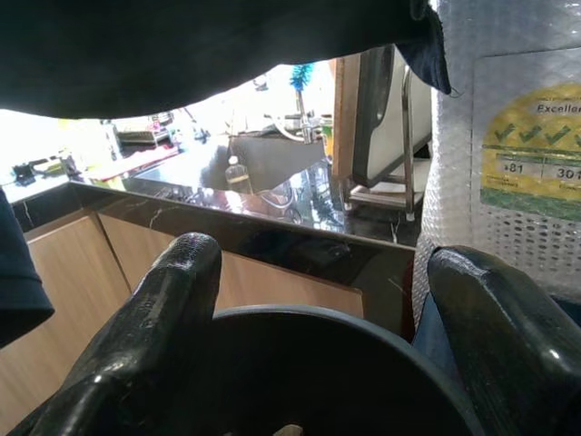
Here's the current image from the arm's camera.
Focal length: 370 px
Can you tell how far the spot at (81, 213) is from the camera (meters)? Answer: ~1.15 meters.
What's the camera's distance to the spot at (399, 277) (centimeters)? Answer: ~48 centimeters.
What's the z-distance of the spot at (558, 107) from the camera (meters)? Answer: ~0.20 meters.
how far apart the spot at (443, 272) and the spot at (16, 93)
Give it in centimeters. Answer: ~23 centimeters.
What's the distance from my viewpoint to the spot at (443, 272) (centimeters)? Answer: ~9 centimeters.
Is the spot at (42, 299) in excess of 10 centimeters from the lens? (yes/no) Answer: Yes.
